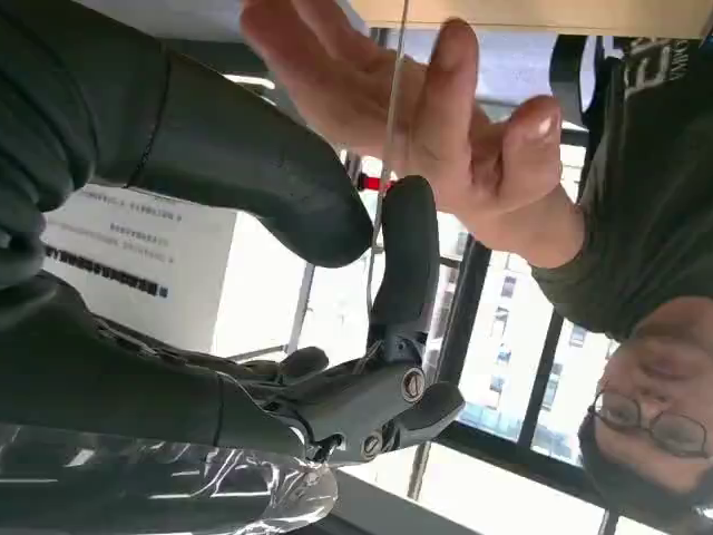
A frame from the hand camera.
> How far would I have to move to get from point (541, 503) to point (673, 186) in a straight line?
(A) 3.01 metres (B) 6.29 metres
A
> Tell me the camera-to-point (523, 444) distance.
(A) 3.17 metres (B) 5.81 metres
A
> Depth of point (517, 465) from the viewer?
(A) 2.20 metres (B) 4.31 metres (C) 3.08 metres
C
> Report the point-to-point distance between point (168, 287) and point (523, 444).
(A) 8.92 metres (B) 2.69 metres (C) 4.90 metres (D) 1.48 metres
B
